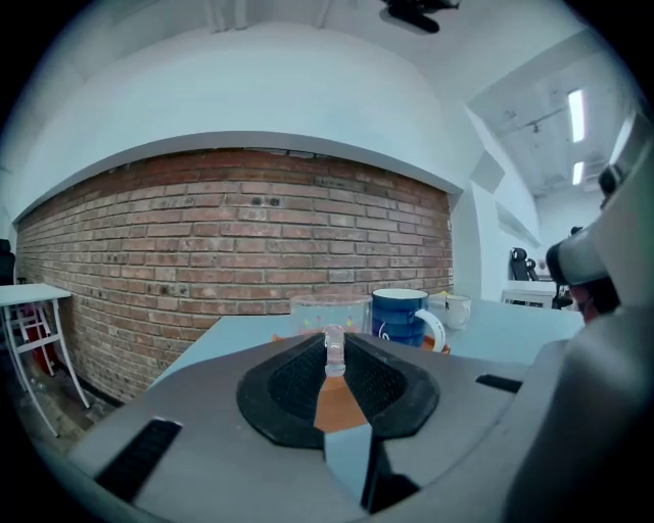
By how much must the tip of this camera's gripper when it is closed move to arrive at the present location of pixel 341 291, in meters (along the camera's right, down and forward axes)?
(0.039, 0.075, 0.509)

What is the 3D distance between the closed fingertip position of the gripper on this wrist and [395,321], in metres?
0.082

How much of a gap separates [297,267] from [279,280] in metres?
0.085

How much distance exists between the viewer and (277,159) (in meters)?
0.559

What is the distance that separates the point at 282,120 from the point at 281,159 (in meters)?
0.161

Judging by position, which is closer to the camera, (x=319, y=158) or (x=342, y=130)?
(x=342, y=130)

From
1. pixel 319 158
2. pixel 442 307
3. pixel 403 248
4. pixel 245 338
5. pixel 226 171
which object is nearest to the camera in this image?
pixel 245 338

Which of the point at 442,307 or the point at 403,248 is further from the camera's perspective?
the point at 403,248

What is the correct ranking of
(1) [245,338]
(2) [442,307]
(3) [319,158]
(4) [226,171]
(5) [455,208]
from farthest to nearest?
(5) [455,208] → (3) [319,158] → (2) [442,307] → (4) [226,171] → (1) [245,338]

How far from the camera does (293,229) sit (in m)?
0.574

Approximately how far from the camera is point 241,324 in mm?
433

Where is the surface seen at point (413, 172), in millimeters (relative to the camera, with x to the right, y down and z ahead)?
(409, -436, 647)

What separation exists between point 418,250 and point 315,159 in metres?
0.673

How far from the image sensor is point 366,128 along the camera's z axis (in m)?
0.532

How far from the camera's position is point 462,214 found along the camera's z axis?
763mm

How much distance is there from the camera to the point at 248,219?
52.7cm

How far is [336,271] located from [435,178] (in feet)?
2.353

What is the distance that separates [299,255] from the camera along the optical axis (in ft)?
1.895

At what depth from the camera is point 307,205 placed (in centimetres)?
59.1

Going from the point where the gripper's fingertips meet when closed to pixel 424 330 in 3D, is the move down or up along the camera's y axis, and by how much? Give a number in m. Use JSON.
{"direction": "down", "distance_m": 0.031}

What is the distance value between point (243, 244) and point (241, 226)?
0.070 meters

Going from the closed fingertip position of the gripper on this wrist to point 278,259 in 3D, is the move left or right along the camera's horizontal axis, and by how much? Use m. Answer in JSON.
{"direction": "left", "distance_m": 0.200}

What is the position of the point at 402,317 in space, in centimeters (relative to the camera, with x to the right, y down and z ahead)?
(7.9, 6.2, 15.5)

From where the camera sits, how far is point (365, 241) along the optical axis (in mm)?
658

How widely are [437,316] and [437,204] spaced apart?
0.701 metres

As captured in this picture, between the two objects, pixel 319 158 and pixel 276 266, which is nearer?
pixel 276 266

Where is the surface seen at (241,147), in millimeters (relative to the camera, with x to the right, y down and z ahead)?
(-375, -478, 513)
